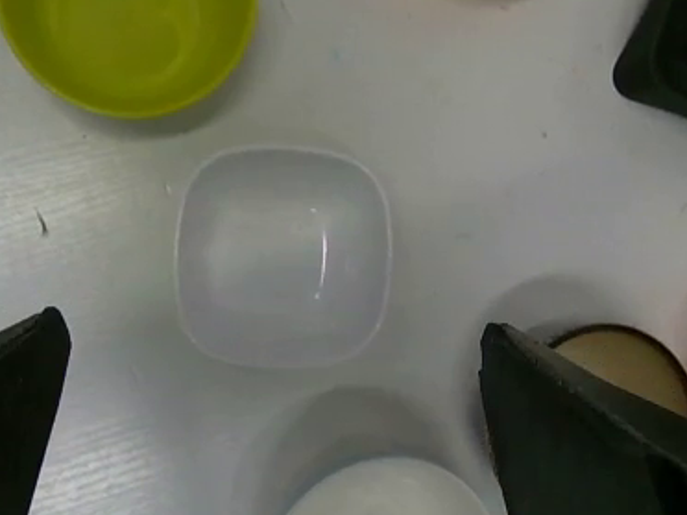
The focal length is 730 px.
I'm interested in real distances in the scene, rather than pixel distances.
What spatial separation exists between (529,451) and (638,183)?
35.8 centimetres

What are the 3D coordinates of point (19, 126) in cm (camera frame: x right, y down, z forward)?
(-15.9, -6.4, 34.3)

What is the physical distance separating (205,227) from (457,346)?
155mm

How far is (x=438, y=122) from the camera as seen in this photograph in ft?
1.321

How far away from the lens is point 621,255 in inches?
17.14

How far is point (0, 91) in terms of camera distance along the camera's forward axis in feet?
1.117

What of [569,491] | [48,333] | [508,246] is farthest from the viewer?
[508,246]

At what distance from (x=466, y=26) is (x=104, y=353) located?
0.863ft

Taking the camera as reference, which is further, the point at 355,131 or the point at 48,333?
the point at 355,131

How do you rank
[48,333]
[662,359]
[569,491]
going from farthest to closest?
[662,359], [48,333], [569,491]

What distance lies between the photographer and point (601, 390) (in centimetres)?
10.9

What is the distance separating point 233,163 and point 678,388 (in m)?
0.255

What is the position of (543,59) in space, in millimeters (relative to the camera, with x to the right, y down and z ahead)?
(114, -113, 420)

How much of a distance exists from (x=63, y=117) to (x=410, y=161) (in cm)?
18.3

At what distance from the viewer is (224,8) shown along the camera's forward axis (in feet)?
1.121

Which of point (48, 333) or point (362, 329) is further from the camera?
point (362, 329)

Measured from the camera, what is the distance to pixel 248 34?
0.324 metres

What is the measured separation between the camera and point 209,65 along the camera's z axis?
339mm

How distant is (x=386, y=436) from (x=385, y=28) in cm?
22.2

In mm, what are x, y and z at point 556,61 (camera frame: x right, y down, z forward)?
(122, -113, 422)

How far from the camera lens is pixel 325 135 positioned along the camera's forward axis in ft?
1.264

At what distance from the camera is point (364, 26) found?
15.37 inches

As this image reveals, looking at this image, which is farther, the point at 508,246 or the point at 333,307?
the point at 508,246
